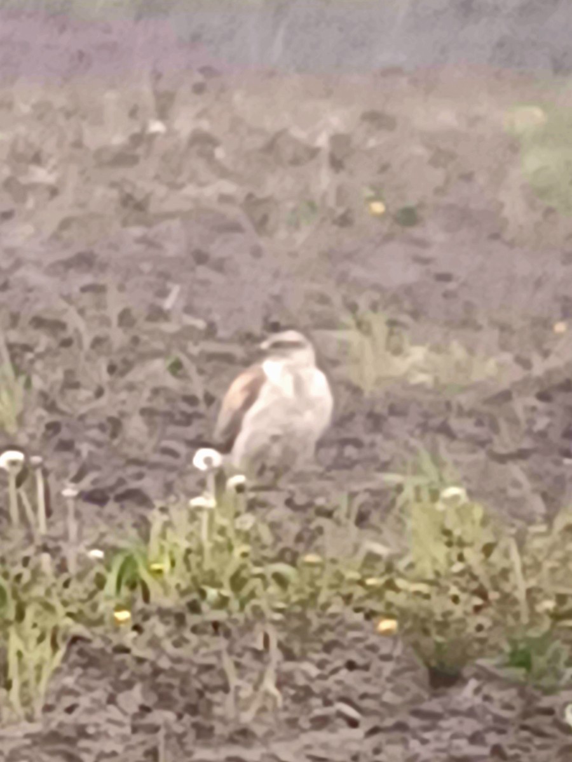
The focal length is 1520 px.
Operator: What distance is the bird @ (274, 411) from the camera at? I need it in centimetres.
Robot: Looks like 381.8 centimetres.
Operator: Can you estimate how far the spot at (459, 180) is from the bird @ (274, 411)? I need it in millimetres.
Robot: Close to 830 millimetres.
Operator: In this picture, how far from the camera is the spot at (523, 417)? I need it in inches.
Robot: Somewhere near 151.6 inches.
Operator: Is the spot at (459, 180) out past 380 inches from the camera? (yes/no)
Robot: no
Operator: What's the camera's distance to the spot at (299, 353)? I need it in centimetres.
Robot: It's 389.4 centimetres away.
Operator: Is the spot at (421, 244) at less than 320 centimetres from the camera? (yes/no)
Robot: no
